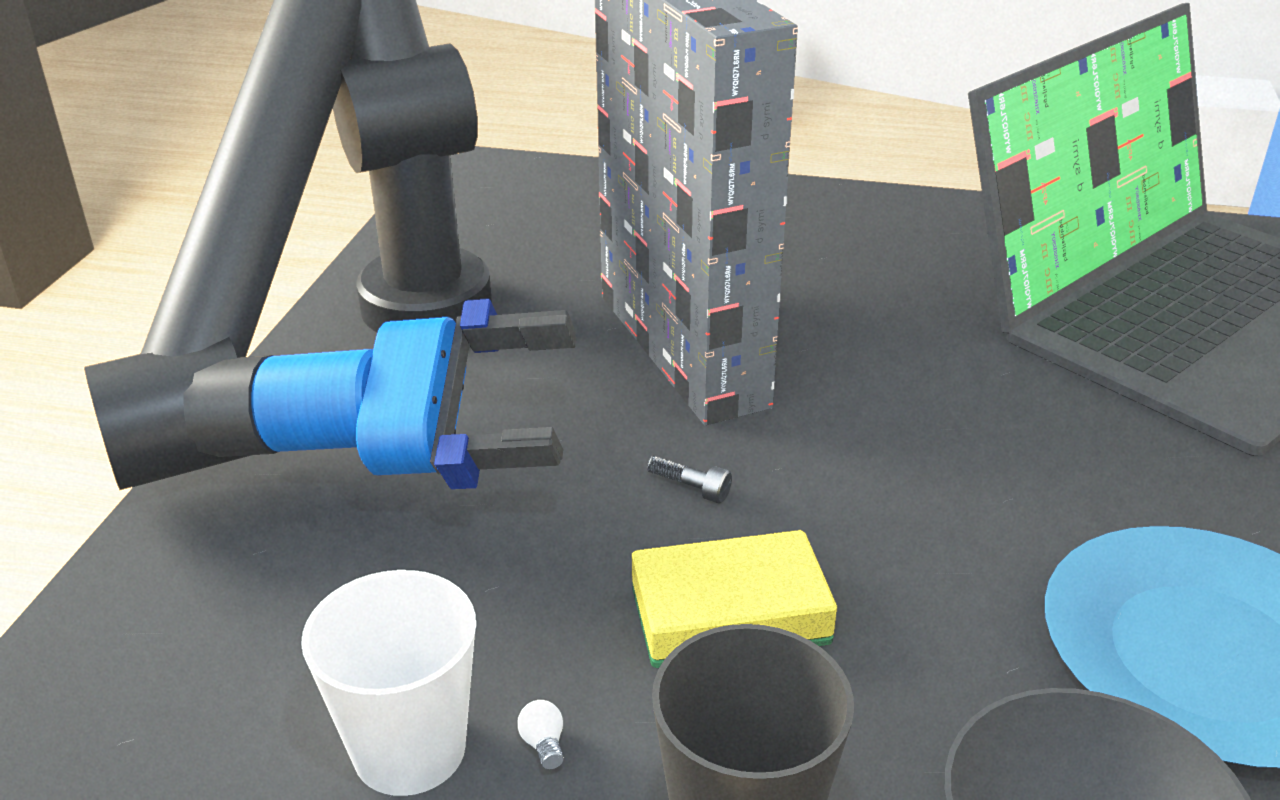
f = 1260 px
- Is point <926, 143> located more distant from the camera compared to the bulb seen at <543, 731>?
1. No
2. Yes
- 2
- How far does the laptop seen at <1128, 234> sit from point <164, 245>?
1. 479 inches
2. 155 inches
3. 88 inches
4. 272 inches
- 3
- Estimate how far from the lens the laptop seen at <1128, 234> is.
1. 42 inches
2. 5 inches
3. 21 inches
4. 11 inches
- 1
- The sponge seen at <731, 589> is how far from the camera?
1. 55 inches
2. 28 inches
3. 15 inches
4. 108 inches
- 2
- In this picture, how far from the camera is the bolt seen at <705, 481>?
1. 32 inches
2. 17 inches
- 1
